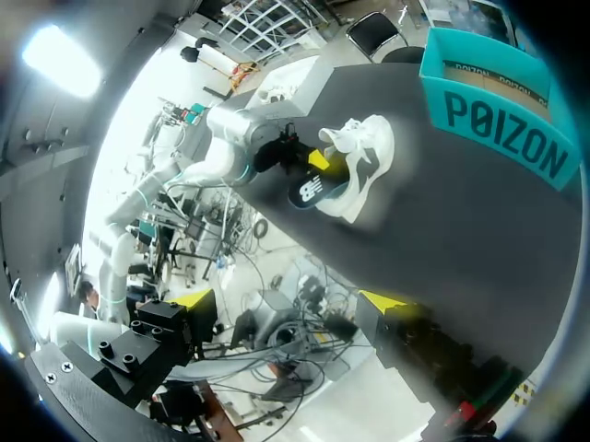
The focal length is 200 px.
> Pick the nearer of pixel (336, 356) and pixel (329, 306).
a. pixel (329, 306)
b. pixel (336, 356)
b
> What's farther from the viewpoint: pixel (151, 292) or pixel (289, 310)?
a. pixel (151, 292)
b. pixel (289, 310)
a
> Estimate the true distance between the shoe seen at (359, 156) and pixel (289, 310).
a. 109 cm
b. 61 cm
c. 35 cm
a
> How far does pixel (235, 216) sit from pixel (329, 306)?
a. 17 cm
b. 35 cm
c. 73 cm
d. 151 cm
d
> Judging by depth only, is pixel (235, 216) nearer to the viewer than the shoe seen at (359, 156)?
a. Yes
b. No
b
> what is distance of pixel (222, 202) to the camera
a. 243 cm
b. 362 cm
a
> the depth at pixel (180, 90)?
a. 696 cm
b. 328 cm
b
